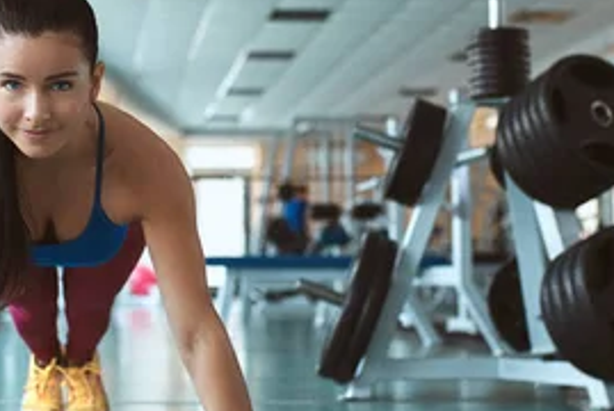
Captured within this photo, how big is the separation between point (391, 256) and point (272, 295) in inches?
201

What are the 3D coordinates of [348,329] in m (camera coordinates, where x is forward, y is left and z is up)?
(2.87, -0.10, -0.30)

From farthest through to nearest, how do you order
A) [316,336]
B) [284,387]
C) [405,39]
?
[405,39] > [316,336] > [284,387]

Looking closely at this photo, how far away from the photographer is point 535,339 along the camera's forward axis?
3081mm

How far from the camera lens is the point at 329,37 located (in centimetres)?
1119

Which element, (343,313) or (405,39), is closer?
(343,313)

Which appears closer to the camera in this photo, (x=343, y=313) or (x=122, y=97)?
(x=343, y=313)

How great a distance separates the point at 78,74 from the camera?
1384 millimetres

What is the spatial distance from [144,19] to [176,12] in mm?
385

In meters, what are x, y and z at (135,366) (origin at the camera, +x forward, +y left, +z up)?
(3.86, 0.56, -0.53)

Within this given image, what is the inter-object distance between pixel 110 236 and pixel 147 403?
46.7 inches

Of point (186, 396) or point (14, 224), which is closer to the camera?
point (14, 224)

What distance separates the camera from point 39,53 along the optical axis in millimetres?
1352

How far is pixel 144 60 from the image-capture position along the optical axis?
12.3 m

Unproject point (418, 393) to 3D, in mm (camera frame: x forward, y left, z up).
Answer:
(3177, -289, -493)

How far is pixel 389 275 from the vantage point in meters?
2.90

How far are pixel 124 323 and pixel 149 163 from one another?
4667 mm

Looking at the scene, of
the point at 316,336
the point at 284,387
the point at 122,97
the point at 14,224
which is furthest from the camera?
the point at 122,97

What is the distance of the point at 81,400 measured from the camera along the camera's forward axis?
7.96 feet

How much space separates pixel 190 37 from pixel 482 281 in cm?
555

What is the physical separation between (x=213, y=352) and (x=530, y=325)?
67.7 inches

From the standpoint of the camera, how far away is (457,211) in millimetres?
4057

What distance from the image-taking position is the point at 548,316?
268 cm
